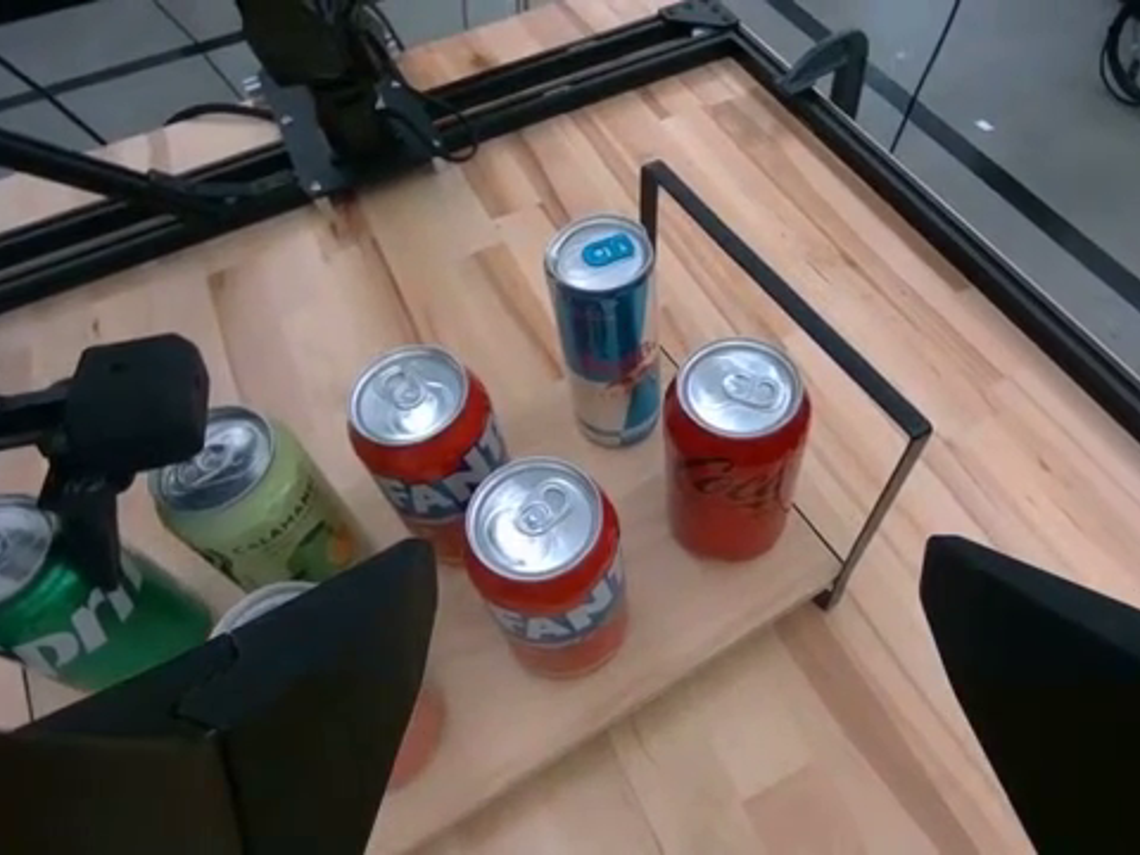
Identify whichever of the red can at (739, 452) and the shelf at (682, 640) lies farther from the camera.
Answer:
shelf
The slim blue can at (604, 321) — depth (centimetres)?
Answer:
37.4
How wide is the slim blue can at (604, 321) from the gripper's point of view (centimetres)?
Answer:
4.7
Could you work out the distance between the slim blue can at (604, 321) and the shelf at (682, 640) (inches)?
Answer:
6.6
